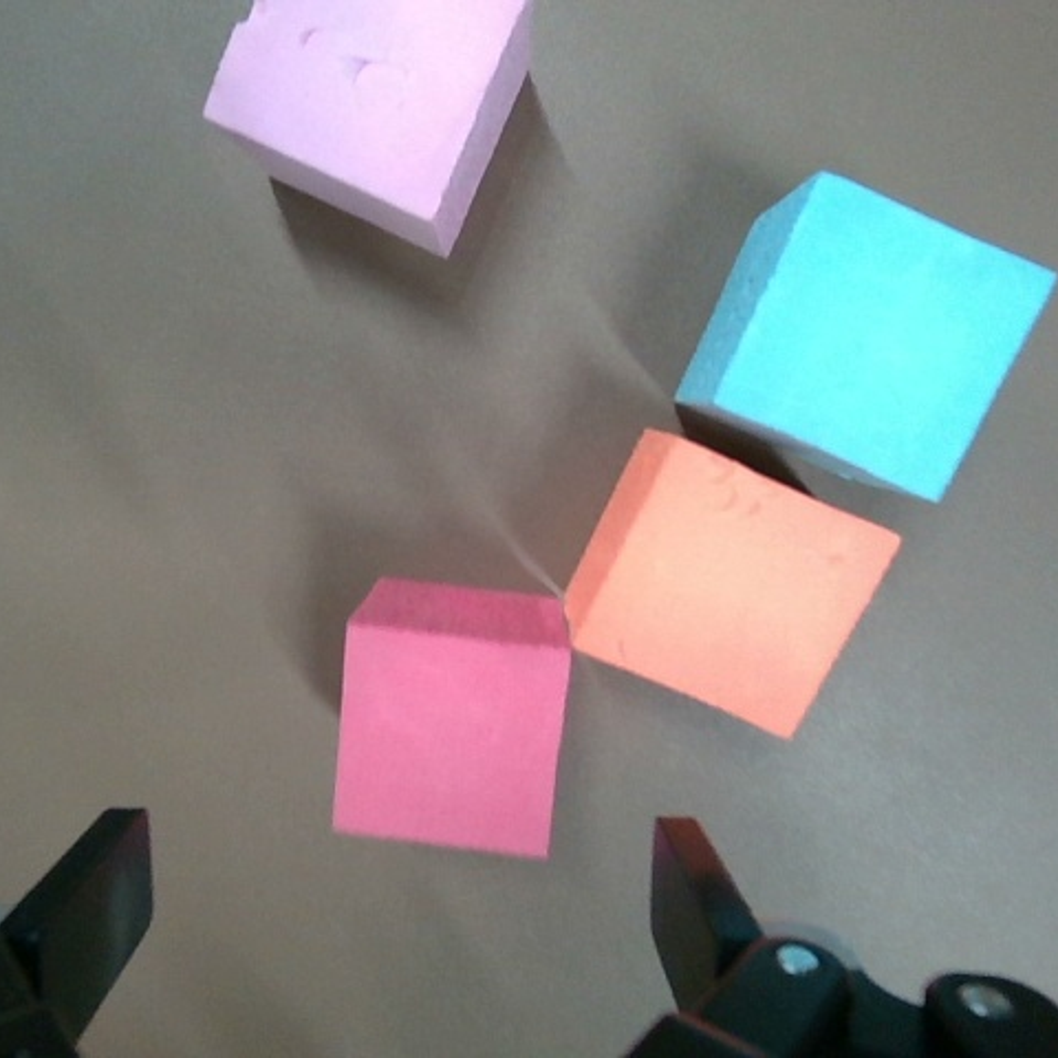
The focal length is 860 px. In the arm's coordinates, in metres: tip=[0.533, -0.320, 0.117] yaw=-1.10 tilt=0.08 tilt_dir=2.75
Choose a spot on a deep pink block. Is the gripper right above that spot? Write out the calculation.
Deep pink block: at (457, 713)
Going straight down, the gripper lands at: (432, 739)
Offset right in the image ≈ 0.006 m
Offset up in the image ≈ 0.008 m
Image right, in the arm's axes = (cos(yaw), sin(yaw)) = (cos(-1.10), sin(-1.10)) = (0.454, -0.891)
Image up, in the arm's axes = (-sin(yaw), cos(yaw)) = (0.891, 0.454)
Move = offset right × image right + offset up × image up = 0.006 × (0.454, -0.891) + 0.008 × (0.891, 0.454) = (0.010, -0.002) m
Goal = tip + move = (0.533, -0.320) + (0.010, -0.002) = (0.543, -0.322) m
Length of the move = √(0.010² + (-0.002)²) = 0.010 m
Lined up (within 0.02 m)? 0.010 < 0.02, so yes
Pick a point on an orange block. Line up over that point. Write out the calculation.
Orange block: at (728, 576)
Going straight down, the gripper lands at: (432, 739)
Offset right in the image ≈ 0.075 m
Offset up in the image ≈ 0.044 m
Image right, in the arm's axes = (cos(yaw), sin(yaw)) = (cos(-1.10), sin(-1.10)) = (0.454, -0.891)
Image up, in the arm's axes = (-sin(yaw), cos(yaw)) = (0.891, 0.454)
Move = offset right × image right + offset up × image up = 0.075 × (0.454, -0.891) + 0.044 × (0.891, 0.454) = (0.073, -0.047) m
Goal = tip + move = (0.533, -0.320) + (0.073, -0.047) = (0.606, -0.367) m
Length of the move = √(0.073² + (-0.047)²) = 0.087 m
Lined up already (within 0.02 m)? 0.087 ≥ 0.02, so no
